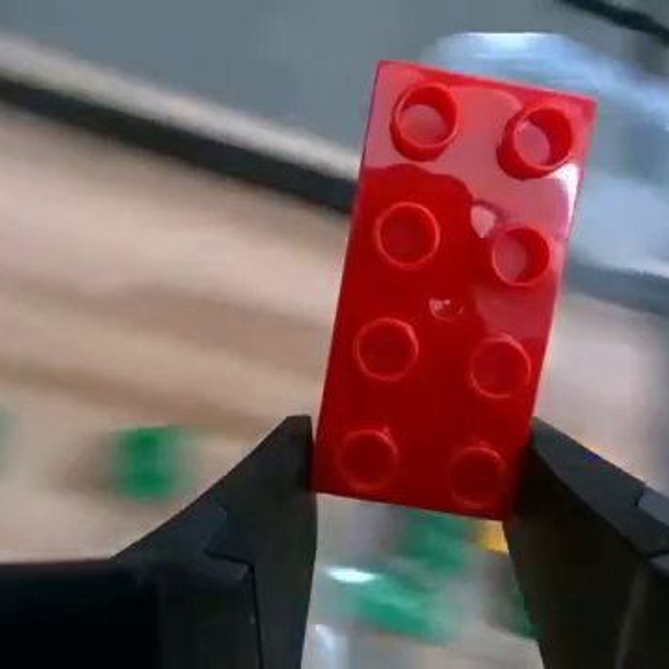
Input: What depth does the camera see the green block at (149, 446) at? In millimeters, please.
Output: 289
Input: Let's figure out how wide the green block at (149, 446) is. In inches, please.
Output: 1.3
